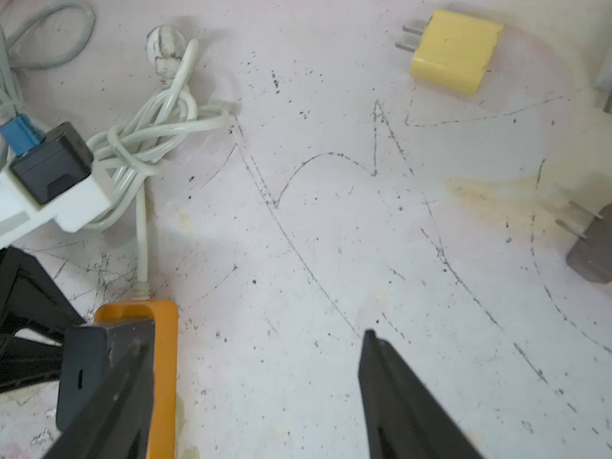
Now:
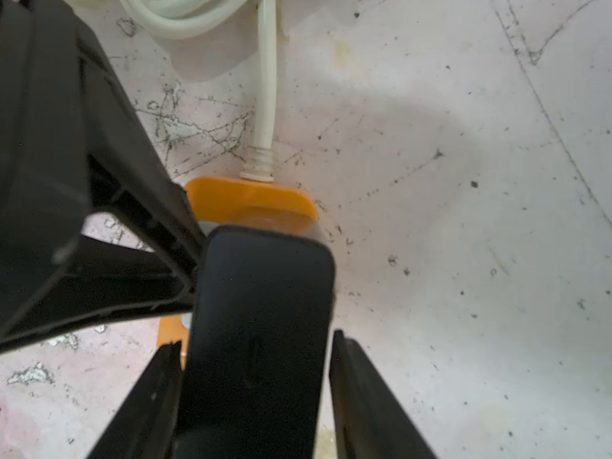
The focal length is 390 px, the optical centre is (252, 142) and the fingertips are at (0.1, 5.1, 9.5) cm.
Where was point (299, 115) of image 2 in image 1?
[166, 258]
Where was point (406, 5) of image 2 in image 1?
[212, 187]
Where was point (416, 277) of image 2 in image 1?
[230, 342]
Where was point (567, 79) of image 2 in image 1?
[293, 213]
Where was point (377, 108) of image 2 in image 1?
[203, 247]
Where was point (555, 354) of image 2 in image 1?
[307, 377]
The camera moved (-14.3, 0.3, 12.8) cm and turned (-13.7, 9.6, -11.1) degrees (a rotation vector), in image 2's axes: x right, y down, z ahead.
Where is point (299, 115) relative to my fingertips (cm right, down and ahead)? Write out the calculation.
Same point in image 1: (166, 258)
Lens distortion: small
With the camera's turn undone = (166, 258) rotated by (13.7, -9.6, 11.1) degrees = (86, 140)
Shift in x = 86 - 299 = -213 px
Pixels from centre = 86 - 252 = -166 px
Depth = (focal length * move right - pixels from centre * move ahead) / shift = (390 * (-14.3) - (-166) * 12.8) / (-213) = (-5577 - (-2124.8)) / (-213) = -3452.2 / (-213) = 16.2 cm
Right of the camera = (x - centre x) * depth / focal length = (299 - 252) * 16.2 / 390 = 2.0 cm
Down from the camera = (y - centre y) * depth / focal length = (115 - 142) * 16.2 / 390 = -1.1 cm
Offset = (right, down, depth) - fingertips = (2.0, -1.1, 16.2) - (0.1, 5.1, 9.5) = (1.9, -6.2, 6.7) cm
Is that point where the fingertips would close? no
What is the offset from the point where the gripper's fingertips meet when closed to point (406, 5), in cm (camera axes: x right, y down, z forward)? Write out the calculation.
Same point in image 1: (212, 187)
Lens distortion: small
With the camera's turn undone = (212, 187) rotated by (13.7, -9.6, 11.1) degrees = (145, 78)
Shift in x = 145 - 406 = -261 px
Pixels from centre = 145 - 252 = -107 px
Depth = (focal length * move right - pixels from centre * move ahead) / shift = (390 * (-14.3) - (-107) * 12.8) / (-261) = (-5577 - (-1369.6)) / (-261) = -4207.4 / (-261) = 16.1 cm
Right of the camera: about 6.4 cm
Down from the camera: about -5.3 cm
Offset = (right, down, depth) - fingertips = (6.4, -5.3, 16.1) - (0.1, 5.1, 9.5) = (6.3, -10.4, 6.6) cm
Is that point where the fingertips would close? no
